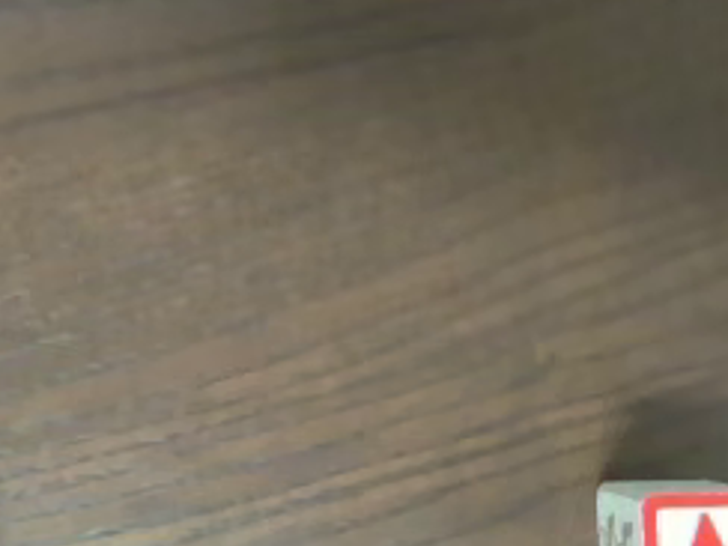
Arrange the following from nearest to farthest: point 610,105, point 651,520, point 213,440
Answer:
1. point 651,520
2. point 213,440
3. point 610,105

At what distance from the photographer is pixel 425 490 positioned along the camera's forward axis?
24.7 cm

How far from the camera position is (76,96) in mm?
250

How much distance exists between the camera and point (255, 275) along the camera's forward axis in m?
0.25

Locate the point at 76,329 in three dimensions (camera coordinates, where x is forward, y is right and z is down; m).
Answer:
(0.243, -0.074, 0.015)

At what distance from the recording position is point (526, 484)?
25.0cm

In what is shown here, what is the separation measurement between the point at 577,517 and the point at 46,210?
157 millimetres

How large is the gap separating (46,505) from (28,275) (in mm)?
59

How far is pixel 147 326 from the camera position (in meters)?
0.24

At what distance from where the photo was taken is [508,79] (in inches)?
10.35

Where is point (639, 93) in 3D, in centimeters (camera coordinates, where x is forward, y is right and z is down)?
(26.6, 7.2, -4.7)

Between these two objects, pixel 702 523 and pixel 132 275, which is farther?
pixel 132 275

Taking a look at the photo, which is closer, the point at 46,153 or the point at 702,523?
the point at 702,523

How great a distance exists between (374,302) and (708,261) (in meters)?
0.09

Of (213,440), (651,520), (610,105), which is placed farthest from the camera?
(610,105)

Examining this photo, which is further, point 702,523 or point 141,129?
point 141,129

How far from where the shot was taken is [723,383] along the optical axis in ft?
0.85

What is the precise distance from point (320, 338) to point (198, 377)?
0.03 m

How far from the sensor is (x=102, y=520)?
0.779 ft

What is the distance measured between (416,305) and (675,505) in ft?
0.25

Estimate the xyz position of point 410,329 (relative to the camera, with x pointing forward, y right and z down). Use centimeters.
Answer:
(25.2, 1.1, 1.5)

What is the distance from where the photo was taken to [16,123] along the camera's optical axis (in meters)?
0.25

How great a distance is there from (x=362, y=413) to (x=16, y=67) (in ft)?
0.42
